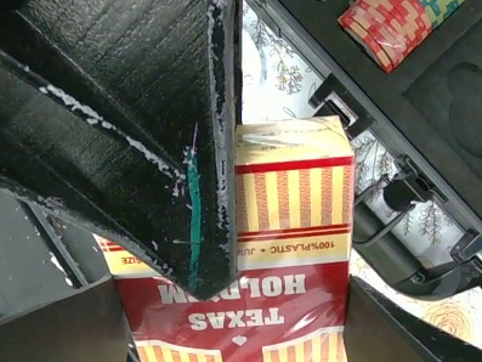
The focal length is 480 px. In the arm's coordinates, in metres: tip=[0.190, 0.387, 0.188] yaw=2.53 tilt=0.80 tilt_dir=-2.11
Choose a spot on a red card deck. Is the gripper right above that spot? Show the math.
Red card deck: pixel (294, 332)
Going straight down, the gripper lands at: (236, 287)
Gap right in the image ≈ 0.018 m
Gap up in the image ≈ -0.012 m
Image right, in the arm's axes = (cos(yaw), sin(yaw)) = (cos(2.53), sin(2.53)) = (-0.819, 0.574)
Image up, in the arm's axes = (-sin(yaw), cos(yaw)) = (-0.574, -0.819)
Move = gap right × image right + gap up × image up = 0.018 × (-0.819, 0.574) + (-0.012) × (-0.574, -0.819) = (-0.008, 0.020) m
New position = tip + move = (0.190, 0.387) + (-0.008, 0.020) = (0.182, 0.407) m
Length of the move = √((-0.008)² + 0.020²) = 0.022 m
Lined up (within 0.02 m)? 0.022 ≥ 0.02, so no
